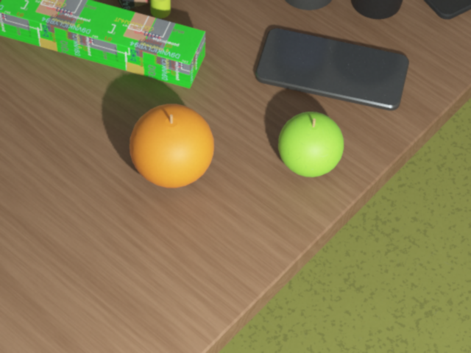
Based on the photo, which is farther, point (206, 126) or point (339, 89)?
point (339, 89)

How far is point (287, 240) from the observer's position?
1.146 m

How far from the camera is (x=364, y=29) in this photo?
51.12 inches

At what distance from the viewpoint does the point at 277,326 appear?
183.4 centimetres

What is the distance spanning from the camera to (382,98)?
1236 mm

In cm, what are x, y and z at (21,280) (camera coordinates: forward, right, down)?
(111.4, -19.3, 9.4)

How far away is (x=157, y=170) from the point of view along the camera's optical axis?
3.708 feet

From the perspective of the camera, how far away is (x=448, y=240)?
6.328ft

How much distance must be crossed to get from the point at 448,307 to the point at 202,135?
0.840 metres

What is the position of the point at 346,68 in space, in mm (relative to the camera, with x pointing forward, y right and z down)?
(1257, 113, -110)

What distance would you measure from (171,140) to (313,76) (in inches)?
7.85

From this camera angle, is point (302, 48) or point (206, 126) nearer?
point (206, 126)

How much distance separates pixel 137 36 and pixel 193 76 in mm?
69

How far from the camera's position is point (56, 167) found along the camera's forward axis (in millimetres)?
1186

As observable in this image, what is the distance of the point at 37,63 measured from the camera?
4.128 feet

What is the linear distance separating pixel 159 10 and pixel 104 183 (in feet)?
0.711

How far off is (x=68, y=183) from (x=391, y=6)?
0.389m

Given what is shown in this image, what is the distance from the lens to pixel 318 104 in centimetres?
123.9

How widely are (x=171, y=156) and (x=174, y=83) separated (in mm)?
146

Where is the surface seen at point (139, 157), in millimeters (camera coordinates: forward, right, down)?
(1134, -88, -17)
